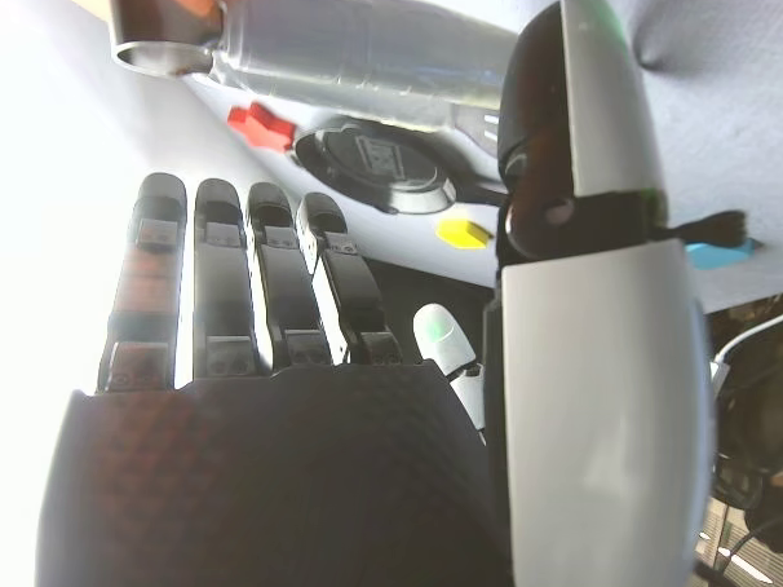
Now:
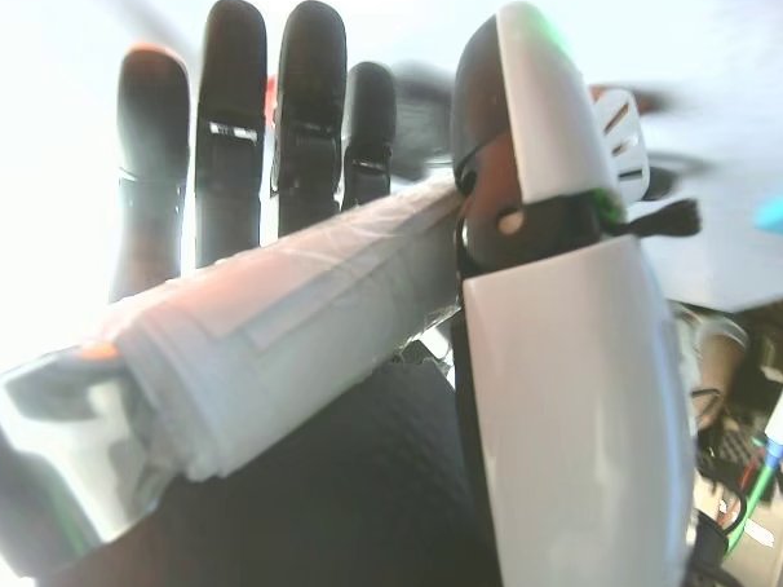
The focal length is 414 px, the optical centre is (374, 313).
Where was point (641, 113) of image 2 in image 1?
hidden
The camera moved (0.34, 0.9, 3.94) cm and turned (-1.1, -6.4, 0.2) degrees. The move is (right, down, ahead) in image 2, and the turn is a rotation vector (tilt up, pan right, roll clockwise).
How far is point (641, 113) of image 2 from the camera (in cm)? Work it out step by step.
Same point in image 1: hidden, so can't triangulate
Depth ≈ 24.9 cm
